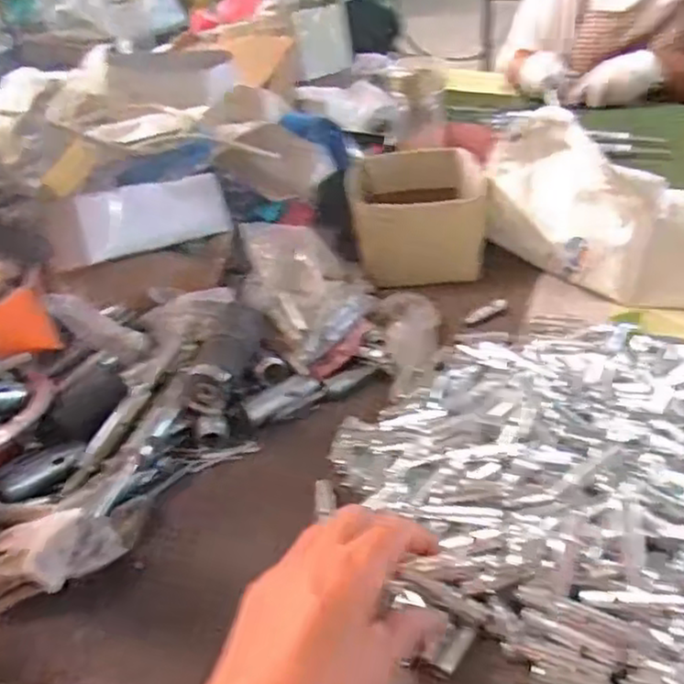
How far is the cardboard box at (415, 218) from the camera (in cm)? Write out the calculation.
Edges: (349, 209), (487, 209)
Physical span ≈ 16.1 cm
Span in pixels = 487 − 349 = 138 px
Focal length ≈ 690 px
Distance from the camera = focal length × physical span ÷ span in pixels = 690 × 16.1 ÷ 138 = 80.5 cm
